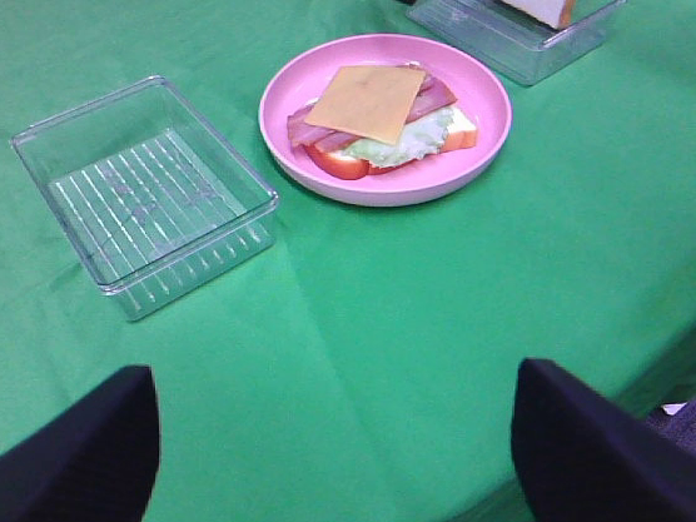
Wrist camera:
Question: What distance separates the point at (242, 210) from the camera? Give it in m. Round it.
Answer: approximately 0.49 metres

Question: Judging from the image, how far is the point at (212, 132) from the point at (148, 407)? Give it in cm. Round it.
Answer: approximately 39 centimetres

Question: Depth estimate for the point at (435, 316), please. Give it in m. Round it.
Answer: approximately 0.43 metres

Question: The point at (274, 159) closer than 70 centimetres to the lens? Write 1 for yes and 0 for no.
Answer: 1

